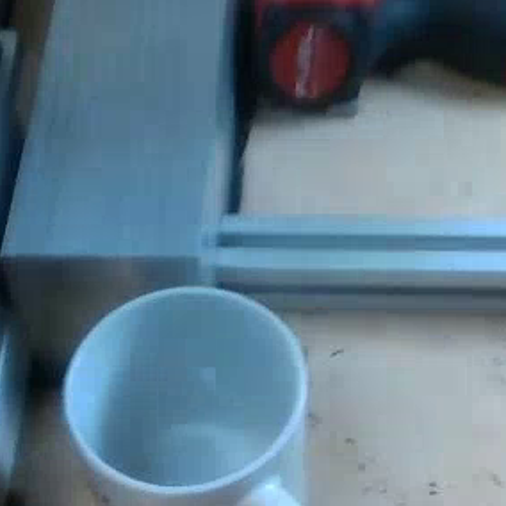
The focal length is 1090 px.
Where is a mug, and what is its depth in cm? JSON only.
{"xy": [180, 432], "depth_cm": 42.8}
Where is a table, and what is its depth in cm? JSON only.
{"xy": [501, 485], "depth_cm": 43.3}
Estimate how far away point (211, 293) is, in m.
0.38
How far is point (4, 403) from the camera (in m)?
0.42
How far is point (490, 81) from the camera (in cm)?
54.1
